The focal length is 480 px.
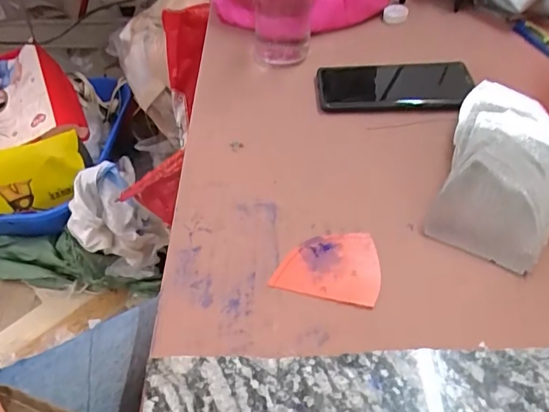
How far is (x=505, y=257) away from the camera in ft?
1.24

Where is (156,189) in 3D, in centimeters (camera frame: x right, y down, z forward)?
(-21.2, -2.9, 84.7)

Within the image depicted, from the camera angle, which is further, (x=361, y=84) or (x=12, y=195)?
(x=12, y=195)

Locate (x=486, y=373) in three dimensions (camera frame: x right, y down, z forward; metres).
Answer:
(0.132, 0.105, 0.311)

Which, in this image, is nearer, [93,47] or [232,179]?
[232,179]

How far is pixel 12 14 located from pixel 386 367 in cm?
163.9

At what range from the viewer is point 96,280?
3.591ft

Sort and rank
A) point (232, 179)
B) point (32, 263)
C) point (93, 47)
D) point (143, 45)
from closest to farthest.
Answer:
point (232, 179)
point (143, 45)
point (32, 263)
point (93, 47)

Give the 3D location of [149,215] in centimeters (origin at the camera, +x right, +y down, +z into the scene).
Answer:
(-30.4, 2.4, 114.8)

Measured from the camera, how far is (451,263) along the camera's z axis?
1.269ft

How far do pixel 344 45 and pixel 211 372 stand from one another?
0.43 meters

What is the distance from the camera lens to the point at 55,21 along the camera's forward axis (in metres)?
1.63

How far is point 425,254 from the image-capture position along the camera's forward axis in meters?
0.40

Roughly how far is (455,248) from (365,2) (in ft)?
1.20

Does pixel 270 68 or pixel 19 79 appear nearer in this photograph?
pixel 270 68

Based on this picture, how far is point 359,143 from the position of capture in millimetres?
494

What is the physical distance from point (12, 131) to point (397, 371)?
1.19 meters

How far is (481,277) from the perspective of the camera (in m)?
0.38

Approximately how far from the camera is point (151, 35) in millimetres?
1021

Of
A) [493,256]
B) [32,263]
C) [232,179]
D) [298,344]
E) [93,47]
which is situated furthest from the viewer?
[93,47]

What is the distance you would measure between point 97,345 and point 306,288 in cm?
20.6

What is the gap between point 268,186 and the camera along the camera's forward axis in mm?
443

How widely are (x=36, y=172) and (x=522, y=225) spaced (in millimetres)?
974
